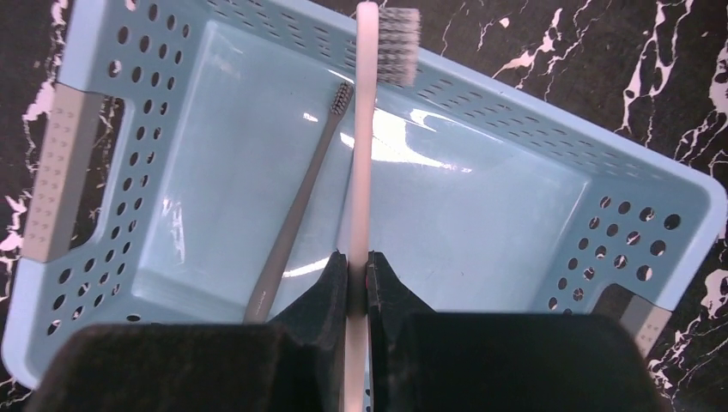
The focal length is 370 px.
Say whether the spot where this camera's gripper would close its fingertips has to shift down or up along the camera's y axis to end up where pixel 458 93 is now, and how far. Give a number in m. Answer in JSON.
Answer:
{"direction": "up", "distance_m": 0.074}

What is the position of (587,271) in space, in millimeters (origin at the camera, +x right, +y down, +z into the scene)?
(139, 39, 231)

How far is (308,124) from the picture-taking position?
234 mm

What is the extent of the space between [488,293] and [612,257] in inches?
3.22

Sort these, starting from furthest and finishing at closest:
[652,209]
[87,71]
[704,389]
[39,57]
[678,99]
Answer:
[704,389] → [678,99] → [39,57] → [652,209] → [87,71]

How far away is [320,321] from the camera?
0.258ft

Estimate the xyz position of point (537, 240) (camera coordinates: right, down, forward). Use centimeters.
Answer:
(12.0, 2.1, 25.7)

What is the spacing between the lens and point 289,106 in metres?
0.23

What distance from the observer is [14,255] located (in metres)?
0.25

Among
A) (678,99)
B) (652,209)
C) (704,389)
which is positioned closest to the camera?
(652,209)

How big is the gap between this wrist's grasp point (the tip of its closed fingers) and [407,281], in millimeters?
121

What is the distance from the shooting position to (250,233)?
0.812ft

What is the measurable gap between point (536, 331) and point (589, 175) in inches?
9.98

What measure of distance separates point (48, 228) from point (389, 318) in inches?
6.50

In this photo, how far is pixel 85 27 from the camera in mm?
143

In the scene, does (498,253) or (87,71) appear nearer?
(87,71)

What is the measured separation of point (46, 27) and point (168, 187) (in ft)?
0.37

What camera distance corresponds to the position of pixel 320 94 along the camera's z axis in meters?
0.23

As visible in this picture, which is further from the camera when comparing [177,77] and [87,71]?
[177,77]

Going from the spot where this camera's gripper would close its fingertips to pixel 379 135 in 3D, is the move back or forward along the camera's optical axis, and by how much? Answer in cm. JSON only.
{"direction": "forward", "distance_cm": 8.8}

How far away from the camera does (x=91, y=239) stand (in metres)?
0.19

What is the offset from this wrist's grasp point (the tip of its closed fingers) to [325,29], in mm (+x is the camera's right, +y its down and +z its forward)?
(-9, -95, 10)

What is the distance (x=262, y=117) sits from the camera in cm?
23.2

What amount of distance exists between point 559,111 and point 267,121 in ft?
0.53

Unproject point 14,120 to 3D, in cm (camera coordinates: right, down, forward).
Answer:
(-21.7, -5.5, 22.8)

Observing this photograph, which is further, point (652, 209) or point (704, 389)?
point (704, 389)

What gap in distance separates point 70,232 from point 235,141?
0.326ft
